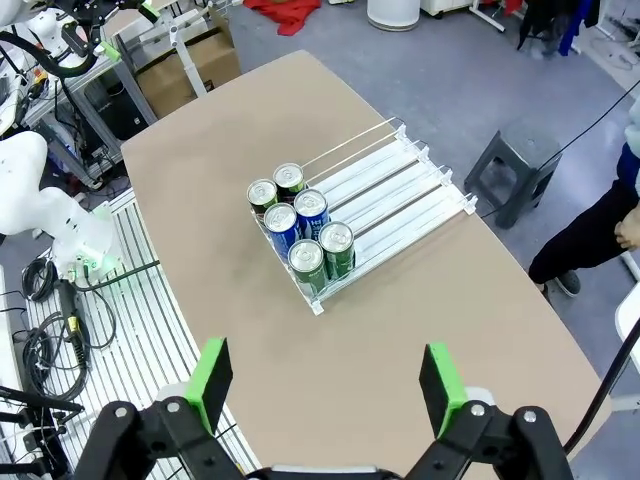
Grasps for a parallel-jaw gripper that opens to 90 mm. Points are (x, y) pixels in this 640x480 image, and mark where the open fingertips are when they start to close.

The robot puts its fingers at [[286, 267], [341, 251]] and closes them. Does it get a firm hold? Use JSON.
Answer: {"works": false, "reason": "finger_hits_object"}

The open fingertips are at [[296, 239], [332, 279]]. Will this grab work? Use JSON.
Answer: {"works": true}

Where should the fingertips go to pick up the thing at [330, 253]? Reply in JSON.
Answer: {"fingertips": [[316, 229], [366, 253]]}

